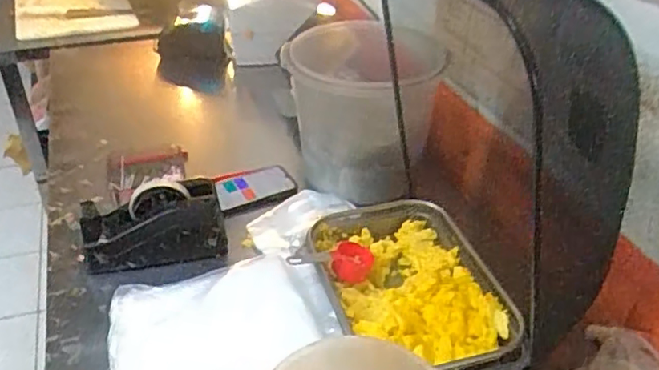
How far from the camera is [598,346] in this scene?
652 mm

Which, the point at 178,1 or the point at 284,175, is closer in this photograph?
the point at 284,175

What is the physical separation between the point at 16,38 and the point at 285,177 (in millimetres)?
850

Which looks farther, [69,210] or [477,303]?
[69,210]

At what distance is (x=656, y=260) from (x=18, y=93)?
1.383m

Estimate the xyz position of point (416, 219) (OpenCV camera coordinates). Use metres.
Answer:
(0.124, 0.049, 0.857)

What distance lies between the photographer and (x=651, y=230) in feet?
2.075

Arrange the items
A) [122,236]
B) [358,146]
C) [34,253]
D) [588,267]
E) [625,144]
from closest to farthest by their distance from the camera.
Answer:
[625,144], [588,267], [122,236], [358,146], [34,253]

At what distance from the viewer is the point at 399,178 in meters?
0.912

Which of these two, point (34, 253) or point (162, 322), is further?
point (34, 253)

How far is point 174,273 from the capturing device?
0.835 metres

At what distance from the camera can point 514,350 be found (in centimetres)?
66.9

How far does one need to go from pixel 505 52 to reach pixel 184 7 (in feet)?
2.830

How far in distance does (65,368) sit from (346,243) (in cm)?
38.2

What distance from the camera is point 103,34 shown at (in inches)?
55.49

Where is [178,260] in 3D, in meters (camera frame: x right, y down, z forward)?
(-0.212, 0.106, 0.839)

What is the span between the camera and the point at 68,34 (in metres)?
1.485

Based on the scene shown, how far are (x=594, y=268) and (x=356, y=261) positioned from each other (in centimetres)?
30.0

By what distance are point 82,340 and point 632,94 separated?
0.672 meters

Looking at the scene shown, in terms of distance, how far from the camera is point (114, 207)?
852 mm

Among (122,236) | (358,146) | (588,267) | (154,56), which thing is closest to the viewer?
(588,267)

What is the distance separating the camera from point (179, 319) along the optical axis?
2.375 ft

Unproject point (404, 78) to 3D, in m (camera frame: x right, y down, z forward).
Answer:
(0.103, -0.146, 0.824)
